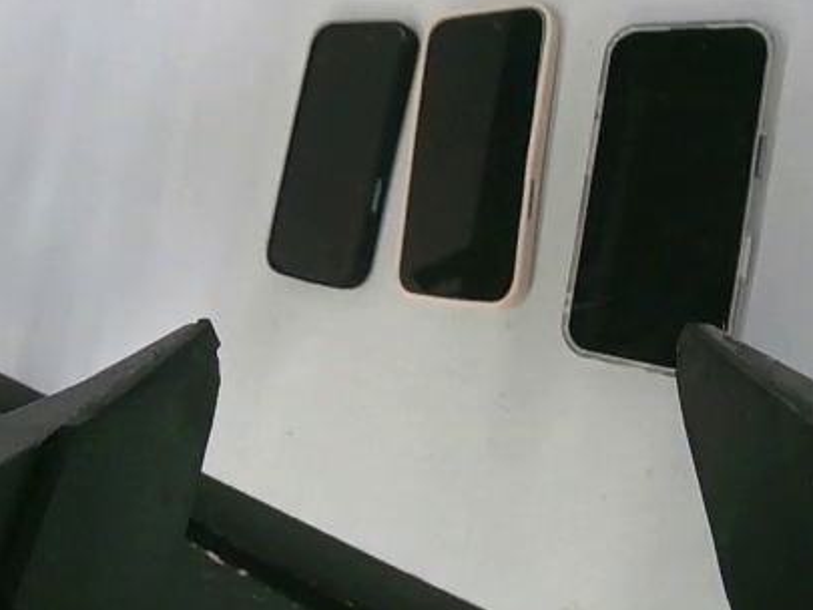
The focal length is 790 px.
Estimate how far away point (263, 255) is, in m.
0.481
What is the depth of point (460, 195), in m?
0.391
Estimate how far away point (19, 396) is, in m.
0.620
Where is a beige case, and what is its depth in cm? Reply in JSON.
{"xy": [528, 229], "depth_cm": 37.2}
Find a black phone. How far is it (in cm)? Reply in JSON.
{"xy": [358, 75], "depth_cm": 44.1}
